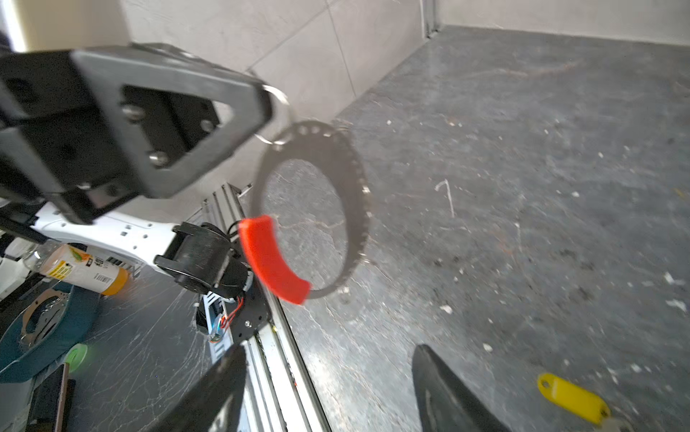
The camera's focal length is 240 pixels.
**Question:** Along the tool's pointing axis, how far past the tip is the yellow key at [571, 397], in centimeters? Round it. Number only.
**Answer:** 6

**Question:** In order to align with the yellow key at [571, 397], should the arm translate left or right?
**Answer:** right

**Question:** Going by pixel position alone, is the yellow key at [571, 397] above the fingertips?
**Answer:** no

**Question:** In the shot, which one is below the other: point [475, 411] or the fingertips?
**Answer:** point [475, 411]

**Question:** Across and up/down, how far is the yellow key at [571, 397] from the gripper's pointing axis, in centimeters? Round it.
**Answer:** right: 22, then down: 15

